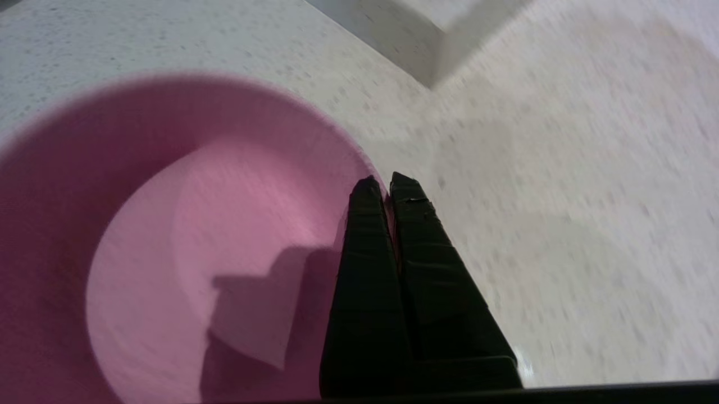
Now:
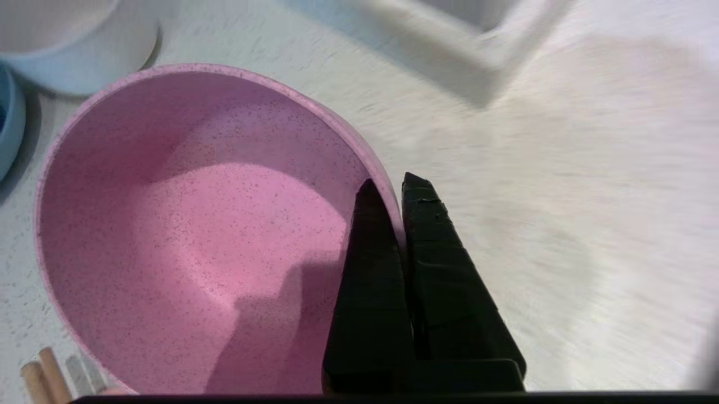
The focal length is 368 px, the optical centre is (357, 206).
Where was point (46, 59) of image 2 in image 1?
out of view
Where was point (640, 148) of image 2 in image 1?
[614, 148]
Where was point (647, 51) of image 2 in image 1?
[638, 35]
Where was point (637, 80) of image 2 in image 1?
[622, 68]
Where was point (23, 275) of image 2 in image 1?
out of view
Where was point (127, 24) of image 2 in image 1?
out of view
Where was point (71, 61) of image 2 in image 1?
out of view
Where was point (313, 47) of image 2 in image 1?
out of view
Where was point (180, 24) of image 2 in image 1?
out of view
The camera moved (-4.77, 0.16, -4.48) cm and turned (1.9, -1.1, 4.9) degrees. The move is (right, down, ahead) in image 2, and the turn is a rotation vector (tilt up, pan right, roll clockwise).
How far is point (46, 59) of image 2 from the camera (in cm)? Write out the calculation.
Match in image 1: out of view, so can't triangulate
Depth ~ 26.7 cm
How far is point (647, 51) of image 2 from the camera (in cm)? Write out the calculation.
Match in image 1: (638, 35)
Lens distortion: small
Corrected for the turn = (638, 35) rotated by (-1.9, 1.1, -4.9) degrees = (630, 24)
Shift in y = 24 - 51 = -27 px
Pixels from centre = 24 - 206 = -182 px
Depth = (focal length * move down - pixels from centre * move ahead) / shift = (368 * 0.16 - (-182) * (-4.48)) / (-27) = (58.88 - 815.36) / (-27) = -756.48 / (-27) = 28.0 cm
